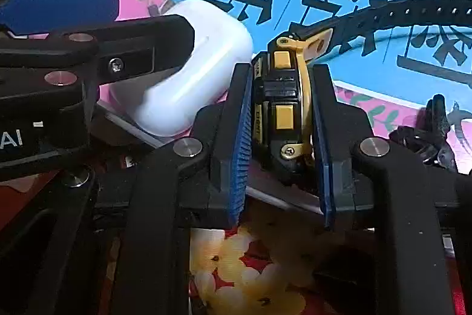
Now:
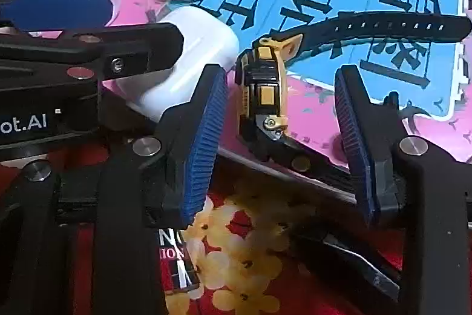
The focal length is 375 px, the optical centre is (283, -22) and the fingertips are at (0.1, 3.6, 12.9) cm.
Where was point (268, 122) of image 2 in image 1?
[287, 150]
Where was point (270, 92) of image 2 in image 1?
[288, 112]
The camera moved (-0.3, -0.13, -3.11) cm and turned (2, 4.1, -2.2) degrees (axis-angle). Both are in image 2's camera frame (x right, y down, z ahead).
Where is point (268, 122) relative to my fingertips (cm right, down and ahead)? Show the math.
In image 1: (287, 150)
Lens distortion: noticeable, but triangulation still works here
Corrected for the turn = (287, 150) rotated by (-2, -4.1, 2.2) degrees = (253, 166)
Shift in y = 166 - 122 = 44 px
Pixels from centre = 166 - (-22) = 188 px
Depth = (focal length * move down - pixels from centre * move ahead) / shift = (375 * (-0.13) - 188 * (-3.11)) / 44 = (-48.75 - (-584.68)) / 44 = 535.93 / 44 = 12.2 cm
Right of the camera ≈ -0.5 cm
Down from the camera ≈ 4.9 cm
From the fingertips = (right, down, depth) - fingertips = (-0.5, 4.9, 12.2) - (0.1, 3.6, 12.9) = (-0.6, 1.3, -0.7) cm
Between the fingers? maybe
